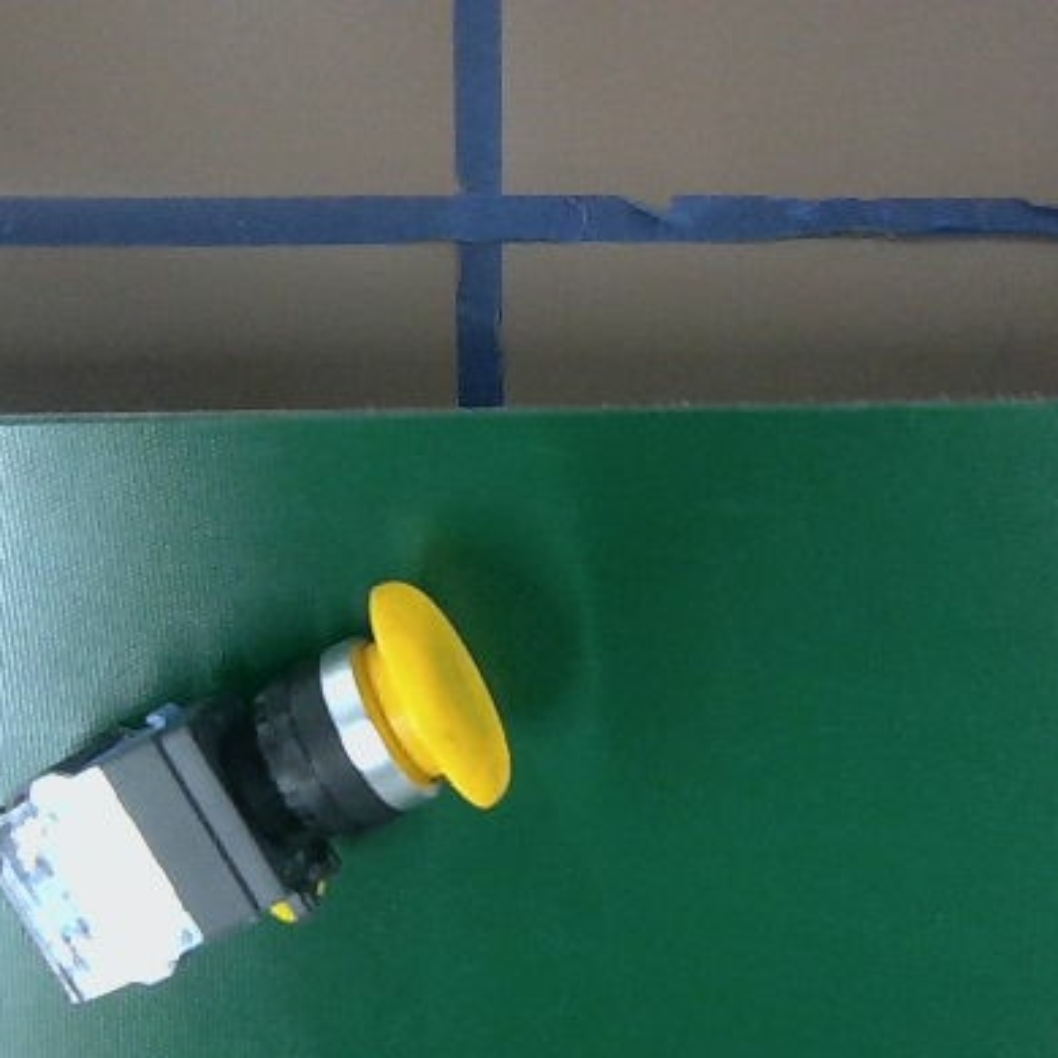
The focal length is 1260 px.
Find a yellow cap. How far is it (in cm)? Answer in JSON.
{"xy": [424, 690], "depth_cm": 19.2}
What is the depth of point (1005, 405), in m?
0.212
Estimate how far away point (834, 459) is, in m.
0.213
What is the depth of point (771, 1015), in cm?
23.1
